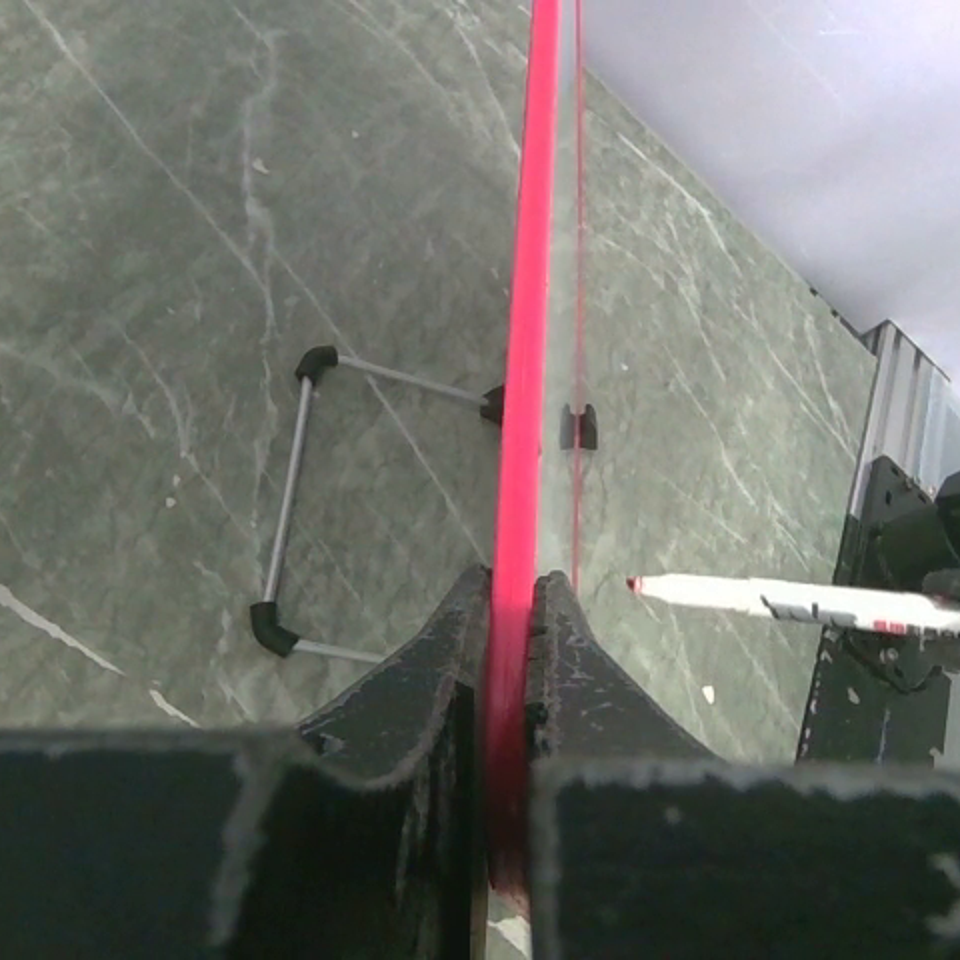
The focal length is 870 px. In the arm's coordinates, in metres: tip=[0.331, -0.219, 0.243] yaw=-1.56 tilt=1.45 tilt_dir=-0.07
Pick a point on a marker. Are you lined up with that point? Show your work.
Marker: pixel (885, 611)
Going straight down, the gripper lands at: (186, 801)
Gap right in the picture ≈ 0.110 m
Gap up in the picture ≈ 0.025 m
Picture right, in the arm's axes = (cos(yaw), sin(yaw)) = (cos(-1.56), sin(-1.56)) = (0.011, -1.000)
Picture up, in the arm's axes = (-sin(yaw), cos(yaw)) = (1.000, 0.011)
Move = gap right × picture right + gap up × picture up = 0.110 × (0.011, -1.000) + 0.025 × (1.000, 0.011) = (0.026, -0.110) m
Target = tip + move = (0.331, -0.219) + (0.026, -0.110) = (0.357, -0.329) m
Length of the move = √(0.026² + (-0.110)²) = 0.113 m
Lined up (within 0.02 m)? 0.113 ≥ 0.02, so no
